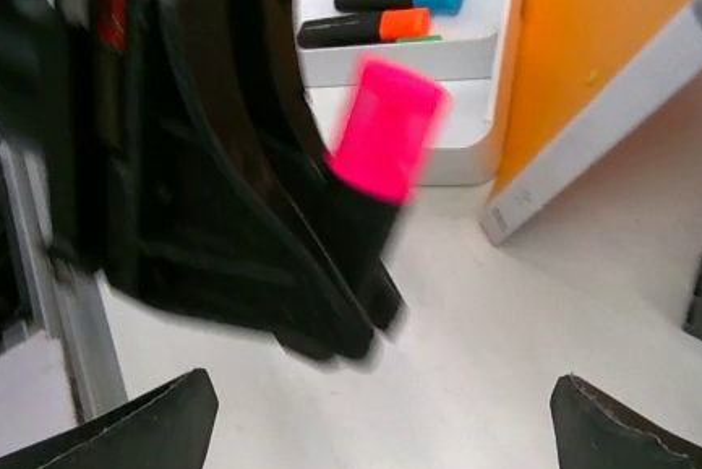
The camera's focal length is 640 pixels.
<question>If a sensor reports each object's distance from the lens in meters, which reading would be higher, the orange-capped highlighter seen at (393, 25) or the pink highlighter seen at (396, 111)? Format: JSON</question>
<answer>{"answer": "the orange-capped highlighter"}</answer>
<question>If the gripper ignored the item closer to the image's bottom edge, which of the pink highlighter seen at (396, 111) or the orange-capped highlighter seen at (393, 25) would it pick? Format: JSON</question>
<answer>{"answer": "the orange-capped highlighter"}</answer>
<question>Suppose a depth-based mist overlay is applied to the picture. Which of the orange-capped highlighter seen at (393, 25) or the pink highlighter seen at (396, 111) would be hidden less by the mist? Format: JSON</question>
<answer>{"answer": "the pink highlighter"}</answer>
